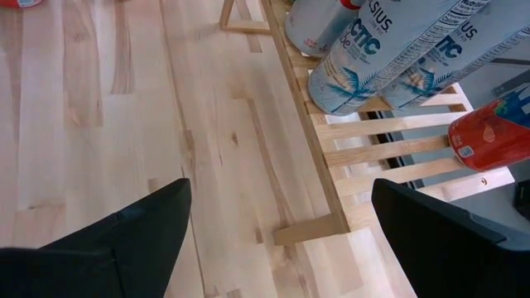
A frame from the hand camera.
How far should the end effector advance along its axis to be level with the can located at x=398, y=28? 0.086 m.
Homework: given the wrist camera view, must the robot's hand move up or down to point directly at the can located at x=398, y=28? Up.
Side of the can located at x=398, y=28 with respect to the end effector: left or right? Right.
